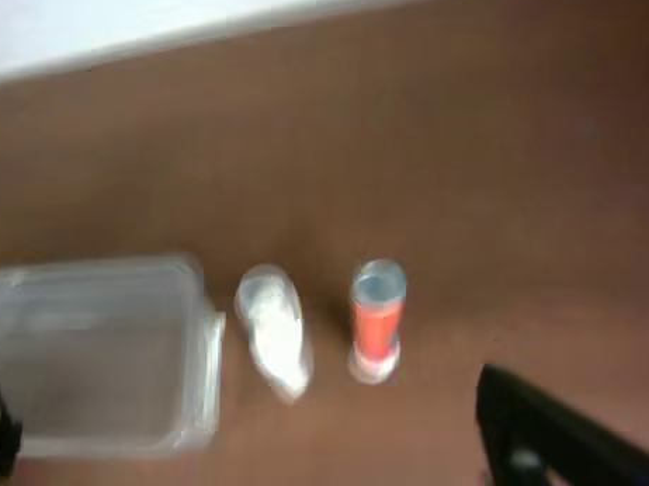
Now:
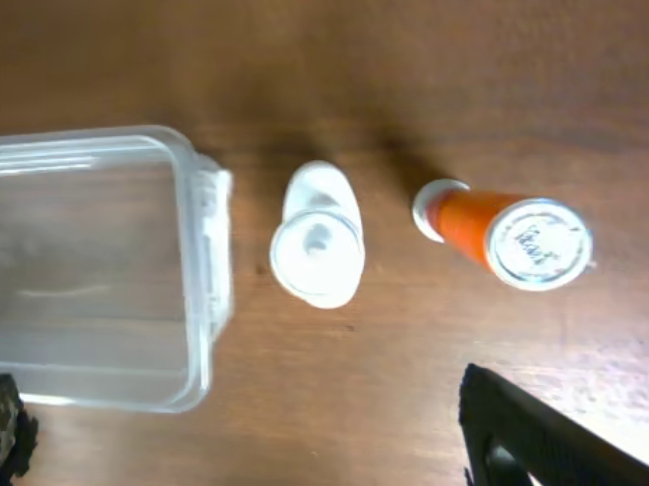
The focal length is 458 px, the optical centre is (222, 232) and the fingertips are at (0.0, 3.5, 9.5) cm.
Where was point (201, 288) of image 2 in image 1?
[197, 370]
